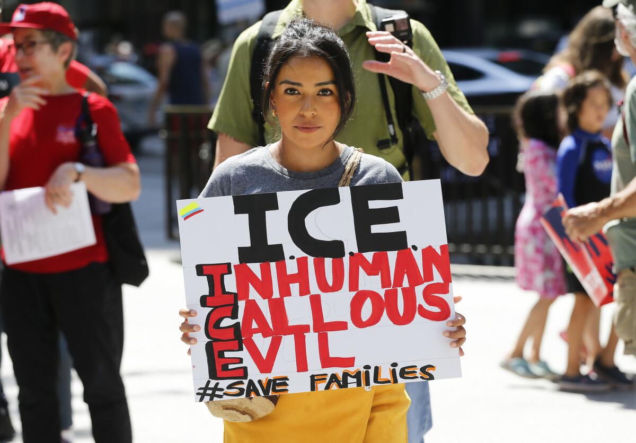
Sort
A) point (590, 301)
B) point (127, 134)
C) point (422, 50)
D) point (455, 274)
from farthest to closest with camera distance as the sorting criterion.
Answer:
point (127, 134)
point (455, 274)
point (590, 301)
point (422, 50)

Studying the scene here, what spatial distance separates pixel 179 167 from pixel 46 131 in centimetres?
615

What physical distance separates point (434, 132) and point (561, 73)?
11.7 feet

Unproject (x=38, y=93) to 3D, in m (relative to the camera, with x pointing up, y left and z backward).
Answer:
(0.51, 1.11, -4.07)

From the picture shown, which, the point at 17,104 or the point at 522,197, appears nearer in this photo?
the point at 17,104

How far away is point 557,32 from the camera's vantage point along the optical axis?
33.7 meters

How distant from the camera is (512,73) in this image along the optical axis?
13.8 meters

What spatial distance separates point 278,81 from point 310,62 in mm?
113

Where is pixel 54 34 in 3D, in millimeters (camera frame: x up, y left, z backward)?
(775, 1094, -4238)

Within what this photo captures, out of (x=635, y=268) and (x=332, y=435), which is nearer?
(x=332, y=435)

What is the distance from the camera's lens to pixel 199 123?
10.3 m

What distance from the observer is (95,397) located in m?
4.11

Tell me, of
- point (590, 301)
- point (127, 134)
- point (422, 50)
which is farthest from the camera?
point (127, 134)

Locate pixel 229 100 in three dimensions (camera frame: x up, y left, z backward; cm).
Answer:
(43, 31, -360)

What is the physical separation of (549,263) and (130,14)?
35.2 m

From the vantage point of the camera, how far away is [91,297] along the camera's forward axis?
409 cm

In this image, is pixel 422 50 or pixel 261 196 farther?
pixel 422 50

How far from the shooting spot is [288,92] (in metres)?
2.88

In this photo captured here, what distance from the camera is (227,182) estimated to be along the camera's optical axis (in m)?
2.94

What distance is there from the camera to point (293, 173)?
2930mm

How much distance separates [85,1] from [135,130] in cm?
2104

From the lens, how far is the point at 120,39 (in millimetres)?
38000

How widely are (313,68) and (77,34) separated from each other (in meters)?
1.88
